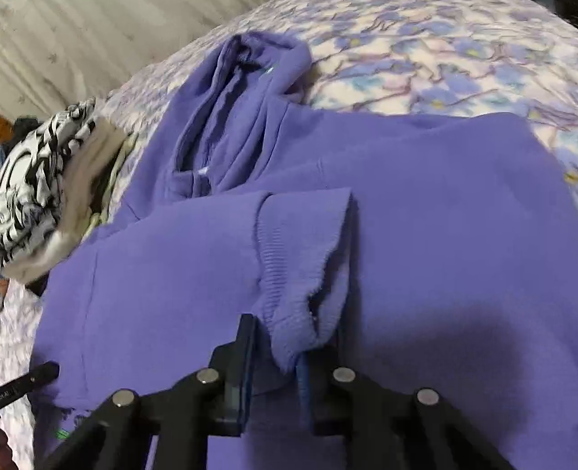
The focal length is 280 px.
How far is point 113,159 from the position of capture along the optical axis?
1.278ft

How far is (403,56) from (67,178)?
456 millimetres

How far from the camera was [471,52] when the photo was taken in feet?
0.690

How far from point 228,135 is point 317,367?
203mm

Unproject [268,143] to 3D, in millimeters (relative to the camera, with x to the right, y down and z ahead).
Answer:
(-16, -72, 212)

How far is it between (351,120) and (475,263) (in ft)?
0.464

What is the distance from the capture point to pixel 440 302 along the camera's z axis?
11.2 centimetres

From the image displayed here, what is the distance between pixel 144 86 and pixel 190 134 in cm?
62.5

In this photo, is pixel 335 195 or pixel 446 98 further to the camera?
pixel 446 98

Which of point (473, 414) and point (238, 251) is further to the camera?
point (238, 251)

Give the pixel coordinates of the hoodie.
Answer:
(432,209)

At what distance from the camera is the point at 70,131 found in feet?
0.965

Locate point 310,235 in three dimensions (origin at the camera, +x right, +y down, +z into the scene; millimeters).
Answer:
(11, 0, 138)

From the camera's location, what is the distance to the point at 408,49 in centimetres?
24.7

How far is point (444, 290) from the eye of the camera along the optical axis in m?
0.114

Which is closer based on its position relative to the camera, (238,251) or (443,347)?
(443,347)

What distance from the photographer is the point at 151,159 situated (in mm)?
283

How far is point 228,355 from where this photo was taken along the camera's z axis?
91mm
